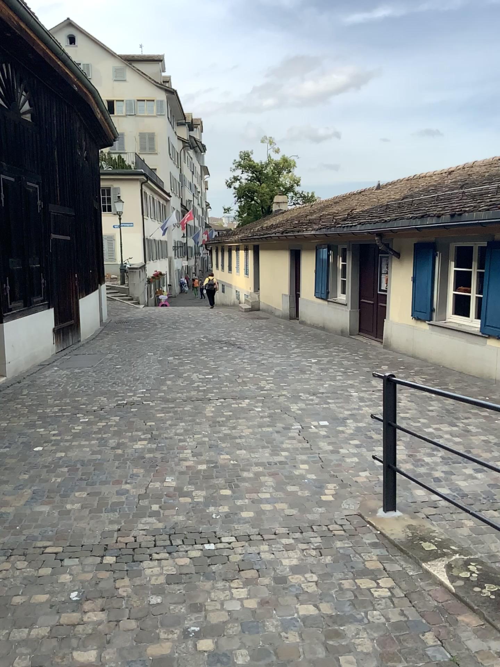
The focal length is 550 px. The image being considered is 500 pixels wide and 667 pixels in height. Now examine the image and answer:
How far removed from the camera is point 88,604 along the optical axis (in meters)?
2.77

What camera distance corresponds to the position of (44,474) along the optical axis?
14.8ft

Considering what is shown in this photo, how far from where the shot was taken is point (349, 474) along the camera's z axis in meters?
4.70

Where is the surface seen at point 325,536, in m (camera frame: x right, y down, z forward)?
(0.49, 1.35, 3.55)

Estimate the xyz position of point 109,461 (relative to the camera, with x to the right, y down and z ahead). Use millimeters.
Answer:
(-1206, 1166, 4789)

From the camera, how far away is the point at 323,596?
2838 mm

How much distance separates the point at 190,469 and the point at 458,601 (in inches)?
95.9

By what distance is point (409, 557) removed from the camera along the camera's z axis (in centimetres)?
325

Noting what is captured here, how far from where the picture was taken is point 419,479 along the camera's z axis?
15.0 ft

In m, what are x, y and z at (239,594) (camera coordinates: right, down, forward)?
(-0.05, 1.38, 2.86)

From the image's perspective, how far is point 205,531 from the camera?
3605 mm

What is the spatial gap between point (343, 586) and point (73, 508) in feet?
6.57

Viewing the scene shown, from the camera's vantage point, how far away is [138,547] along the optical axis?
3379 mm

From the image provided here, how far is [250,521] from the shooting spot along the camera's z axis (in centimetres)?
377
